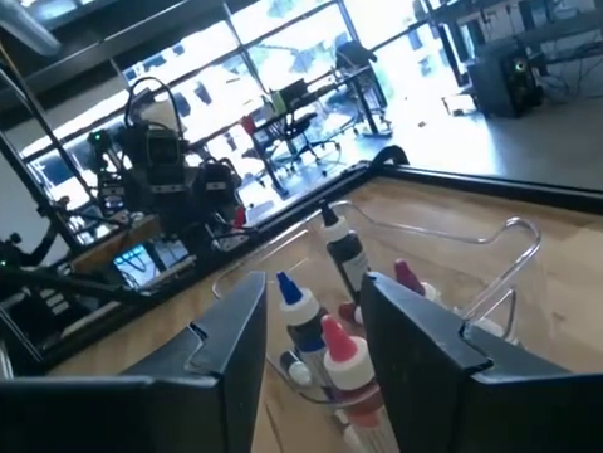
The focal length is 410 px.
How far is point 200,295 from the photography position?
0.68 meters

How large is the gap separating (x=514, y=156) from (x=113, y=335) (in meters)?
2.64

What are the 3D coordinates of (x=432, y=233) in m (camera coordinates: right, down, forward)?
(0.161, 0.008, 0.513)

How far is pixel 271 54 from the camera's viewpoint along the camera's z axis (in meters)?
4.16

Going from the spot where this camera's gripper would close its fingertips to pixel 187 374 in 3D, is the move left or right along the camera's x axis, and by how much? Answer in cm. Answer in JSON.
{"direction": "left", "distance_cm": 2.2}

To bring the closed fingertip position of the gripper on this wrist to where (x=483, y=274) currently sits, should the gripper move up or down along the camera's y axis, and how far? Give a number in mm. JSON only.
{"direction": "down", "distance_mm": 28}

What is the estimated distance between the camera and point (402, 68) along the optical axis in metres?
4.37

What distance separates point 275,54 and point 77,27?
1886 millimetres

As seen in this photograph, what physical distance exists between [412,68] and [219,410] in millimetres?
4804

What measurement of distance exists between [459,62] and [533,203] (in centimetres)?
391.4

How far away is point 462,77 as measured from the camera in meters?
3.95

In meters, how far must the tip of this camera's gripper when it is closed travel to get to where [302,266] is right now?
0.49

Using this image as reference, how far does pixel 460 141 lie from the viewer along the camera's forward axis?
3.33m

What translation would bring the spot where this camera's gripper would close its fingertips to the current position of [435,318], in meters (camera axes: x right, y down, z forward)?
(0.019, -0.001, -0.031)

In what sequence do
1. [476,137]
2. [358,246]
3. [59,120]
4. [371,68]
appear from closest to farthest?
[358,246] < [476,137] < [59,120] < [371,68]

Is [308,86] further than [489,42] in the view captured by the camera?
Yes

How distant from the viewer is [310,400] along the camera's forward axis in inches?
13.87

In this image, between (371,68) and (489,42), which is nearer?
(489,42)

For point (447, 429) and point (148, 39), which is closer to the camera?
point (447, 429)

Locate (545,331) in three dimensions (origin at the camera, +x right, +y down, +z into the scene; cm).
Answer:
(18.0, 7.7, 30.7)

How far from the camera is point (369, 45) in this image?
4275mm

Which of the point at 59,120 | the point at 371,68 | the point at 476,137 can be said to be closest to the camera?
the point at 476,137

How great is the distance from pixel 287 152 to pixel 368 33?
1.50 meters

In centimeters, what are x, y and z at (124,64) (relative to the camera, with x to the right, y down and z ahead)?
(-169.5, -155.1, 385.3)

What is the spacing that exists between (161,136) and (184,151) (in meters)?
0.04

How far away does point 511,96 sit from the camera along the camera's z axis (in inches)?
127.98

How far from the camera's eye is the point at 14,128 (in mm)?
3387
